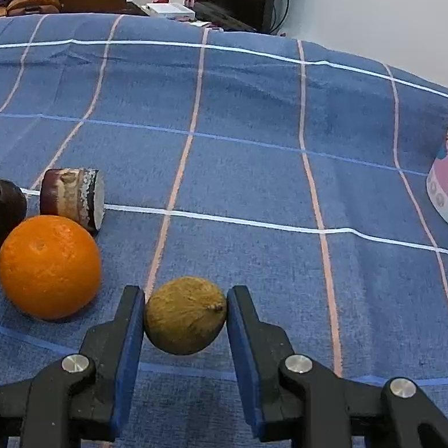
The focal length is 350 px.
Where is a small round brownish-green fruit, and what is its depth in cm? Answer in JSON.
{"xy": [186, 313], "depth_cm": 10.8}
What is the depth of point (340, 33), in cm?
112.2
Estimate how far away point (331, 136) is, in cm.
27.4
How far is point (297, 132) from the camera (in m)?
0.278
